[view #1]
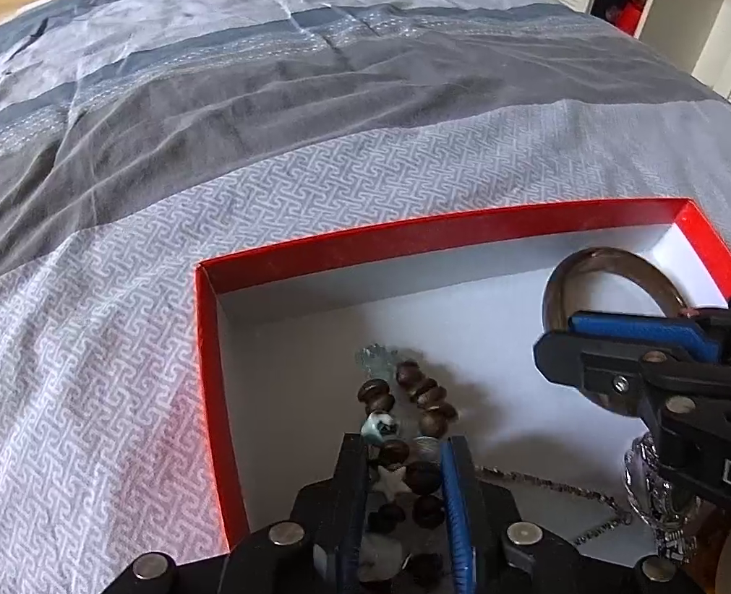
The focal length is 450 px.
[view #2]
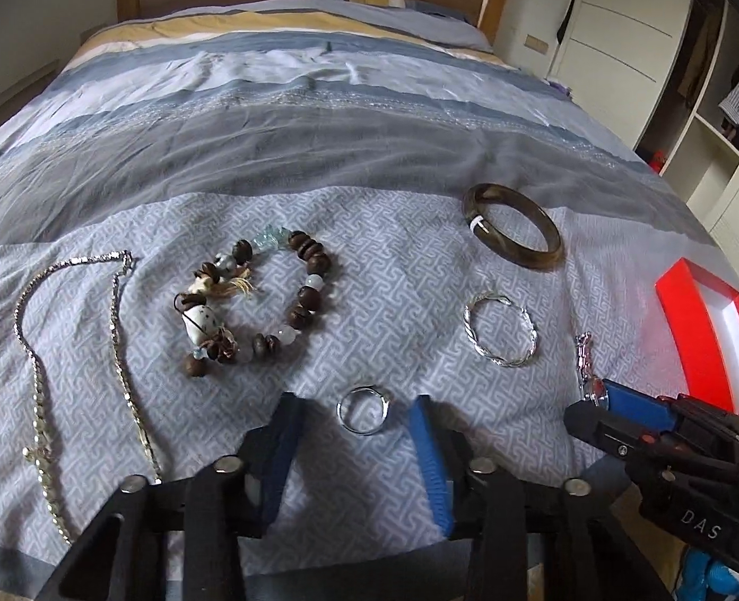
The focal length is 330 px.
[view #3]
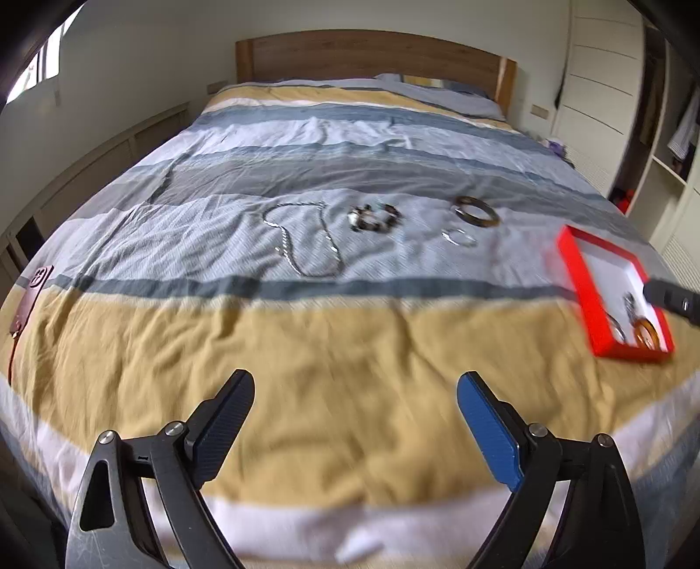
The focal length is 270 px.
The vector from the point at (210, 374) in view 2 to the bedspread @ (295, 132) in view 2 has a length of 20 centimetres.
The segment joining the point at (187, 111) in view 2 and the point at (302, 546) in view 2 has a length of 35 centimetres.
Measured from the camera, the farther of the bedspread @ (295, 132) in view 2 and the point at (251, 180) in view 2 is the bedspread @ (295, 132) in view 2.
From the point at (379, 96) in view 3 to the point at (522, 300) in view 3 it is 127 centimetres.
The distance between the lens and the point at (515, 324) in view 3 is 23 centimetres.
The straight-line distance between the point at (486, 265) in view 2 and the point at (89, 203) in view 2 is 25 centimetres.
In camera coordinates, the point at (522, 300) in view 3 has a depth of 25 centimetres.
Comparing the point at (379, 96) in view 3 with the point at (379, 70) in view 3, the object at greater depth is the point at (379, 70) in view 3.
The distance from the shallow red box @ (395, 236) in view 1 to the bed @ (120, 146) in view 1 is 20 centimetres.
